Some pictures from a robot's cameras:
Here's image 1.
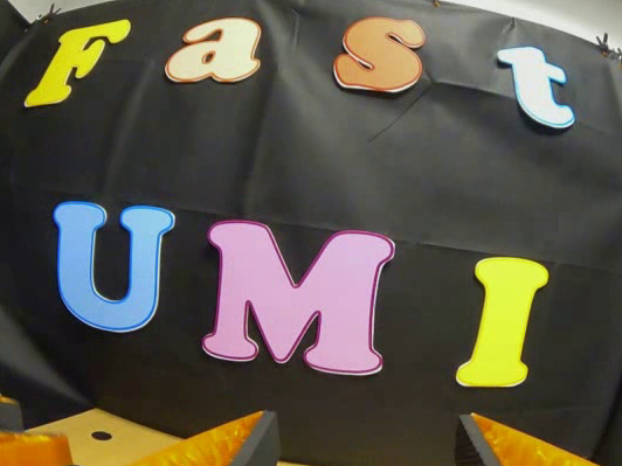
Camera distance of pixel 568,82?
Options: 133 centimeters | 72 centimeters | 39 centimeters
72 centimeters
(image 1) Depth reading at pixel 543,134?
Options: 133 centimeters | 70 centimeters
70 centimeters
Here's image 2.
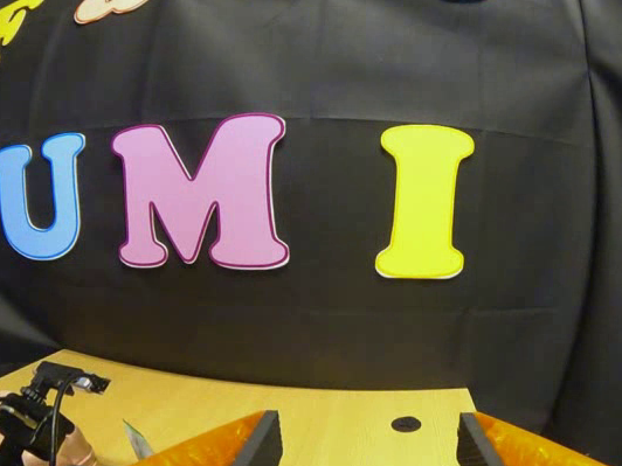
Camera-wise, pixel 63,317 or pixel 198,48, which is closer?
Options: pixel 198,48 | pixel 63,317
pixel 198,48
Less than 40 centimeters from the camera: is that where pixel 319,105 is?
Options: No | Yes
No
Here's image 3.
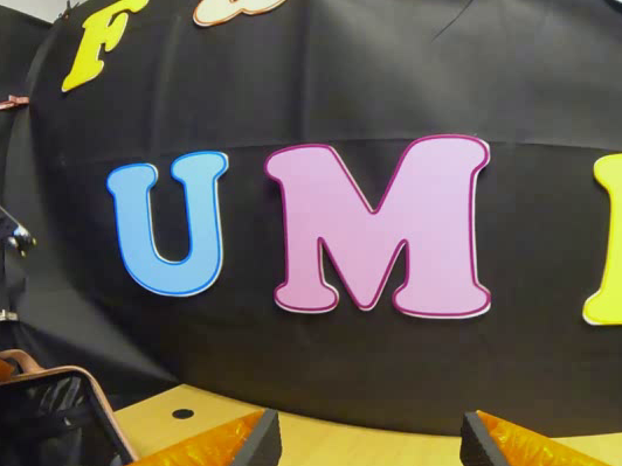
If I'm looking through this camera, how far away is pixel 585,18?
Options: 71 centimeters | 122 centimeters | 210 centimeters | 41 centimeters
41 centimeters
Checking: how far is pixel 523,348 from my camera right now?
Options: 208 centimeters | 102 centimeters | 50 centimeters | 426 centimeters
50 centimeters
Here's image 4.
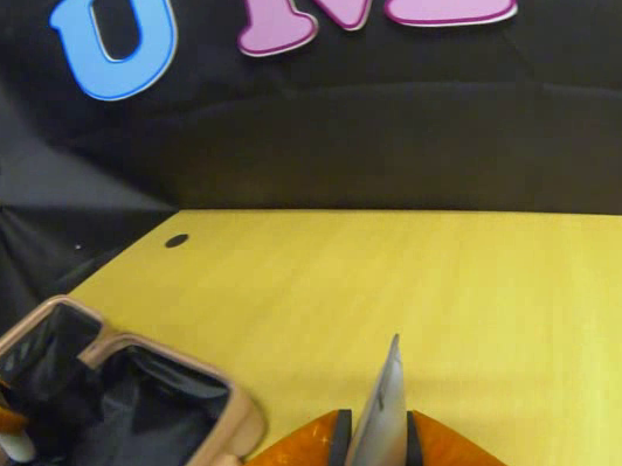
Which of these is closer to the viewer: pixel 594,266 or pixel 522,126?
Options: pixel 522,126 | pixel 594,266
pixel 594,266
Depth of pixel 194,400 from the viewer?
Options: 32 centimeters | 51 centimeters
32 centimeters
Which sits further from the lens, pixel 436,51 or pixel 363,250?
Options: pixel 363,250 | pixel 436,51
pixel 363,250
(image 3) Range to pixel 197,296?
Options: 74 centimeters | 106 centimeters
74 centimeters
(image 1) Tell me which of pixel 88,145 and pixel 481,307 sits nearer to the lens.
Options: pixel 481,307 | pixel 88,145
pixel 481,307
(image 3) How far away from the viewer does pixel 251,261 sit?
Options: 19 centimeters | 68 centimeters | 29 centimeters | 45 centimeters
68 centimeters
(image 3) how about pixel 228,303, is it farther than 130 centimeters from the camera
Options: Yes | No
No
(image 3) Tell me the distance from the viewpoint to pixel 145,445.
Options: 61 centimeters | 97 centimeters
61 centimeters
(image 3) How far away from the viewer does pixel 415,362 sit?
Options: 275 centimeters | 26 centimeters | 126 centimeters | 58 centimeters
58 centimeters
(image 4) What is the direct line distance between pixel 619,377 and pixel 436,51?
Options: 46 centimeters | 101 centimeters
46 centimeters
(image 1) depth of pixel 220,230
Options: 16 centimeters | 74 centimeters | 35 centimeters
74 centimeters
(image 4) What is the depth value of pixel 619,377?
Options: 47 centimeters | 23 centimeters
23 centimeters
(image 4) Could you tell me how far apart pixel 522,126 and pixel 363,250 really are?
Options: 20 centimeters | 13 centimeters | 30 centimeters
30 centimeters
